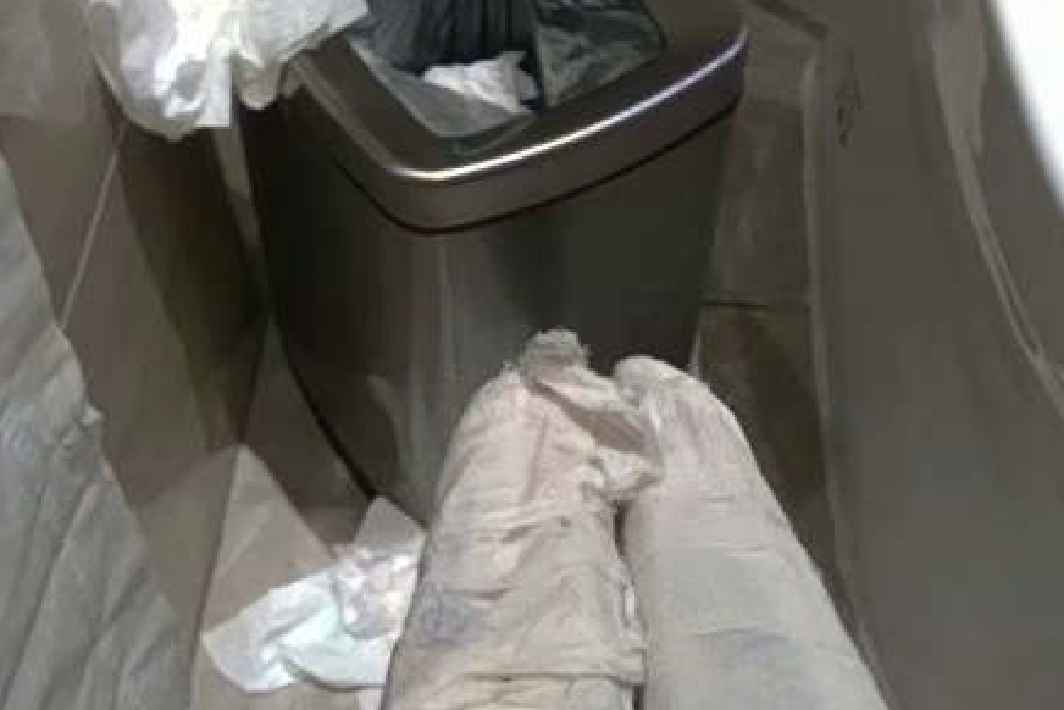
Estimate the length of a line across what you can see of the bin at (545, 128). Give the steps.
Actual size ≈ 22.8 cm
Edges: (252, 189), (739, 88)
Size in pixels = √((739 − 252)² + (189 − 88)²) = 497 px
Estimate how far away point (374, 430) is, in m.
0.822
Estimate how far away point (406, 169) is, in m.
0.629
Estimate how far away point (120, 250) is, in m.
0.679
